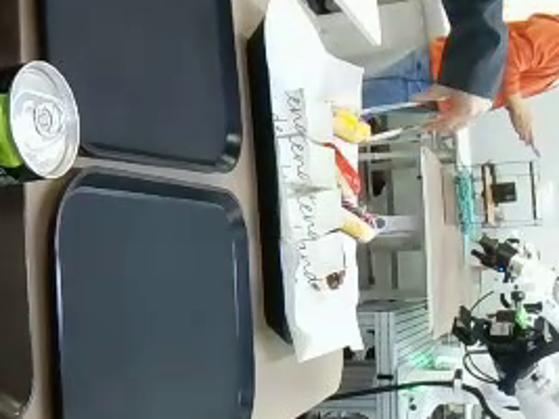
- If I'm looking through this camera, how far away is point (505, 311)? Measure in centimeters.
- 115.8 centimeters.
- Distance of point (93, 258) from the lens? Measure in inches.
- 21.6 inches.
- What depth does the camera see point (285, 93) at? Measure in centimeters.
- 89.7 centimeters.
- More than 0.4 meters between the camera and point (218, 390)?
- Yep.
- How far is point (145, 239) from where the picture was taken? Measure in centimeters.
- 62.3 centimeters.
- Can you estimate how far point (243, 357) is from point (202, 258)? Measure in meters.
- 0.133 meters.
